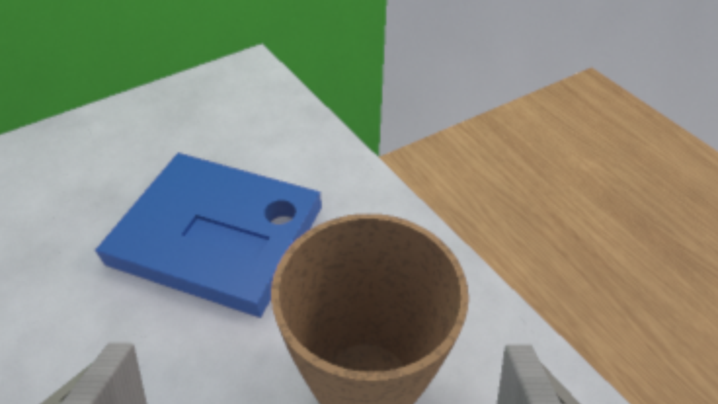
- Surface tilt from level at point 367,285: 82°
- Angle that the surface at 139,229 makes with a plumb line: 90°
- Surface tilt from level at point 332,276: 83°
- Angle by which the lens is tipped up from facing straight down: 43°
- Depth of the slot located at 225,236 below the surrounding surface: 0.4 centimeters
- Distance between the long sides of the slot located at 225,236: 1.9 centimeters
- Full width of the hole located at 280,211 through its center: 2.1 centimeters
